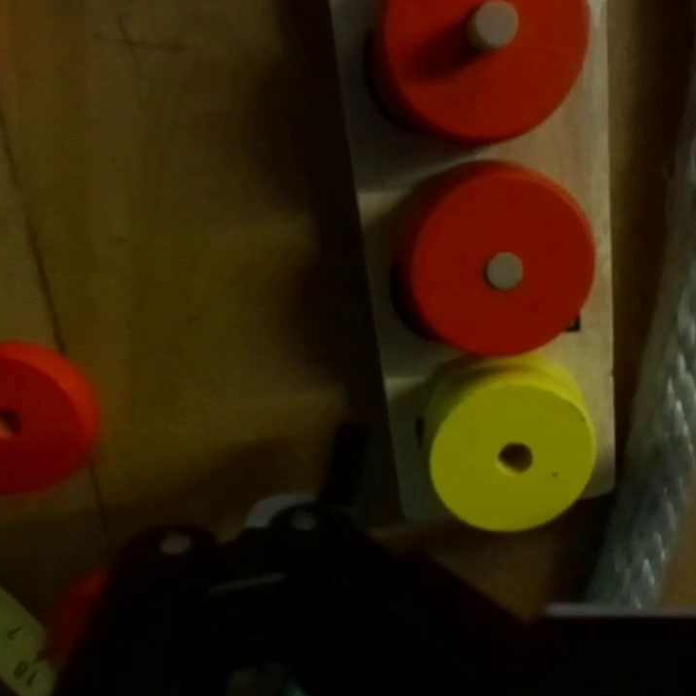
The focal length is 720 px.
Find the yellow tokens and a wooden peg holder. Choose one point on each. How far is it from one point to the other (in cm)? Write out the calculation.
Yellow tokens: at (511, 493), depth: about 15.5 cm
Wooden peg holder: at (597, 363), depth: about 16.6 cm
Offset across the image: about 3.5 cm
Depth offset = 16.6 - 15.5 = 1.1 cm
Straight-line distance = sqrt(offset across the image^2 + depth offset^2) = sqrt(3.5^2 + 1.1^2) = 3.7 cm
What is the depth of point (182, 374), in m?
0.172
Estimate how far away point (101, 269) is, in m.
0.162
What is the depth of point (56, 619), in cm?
18.8
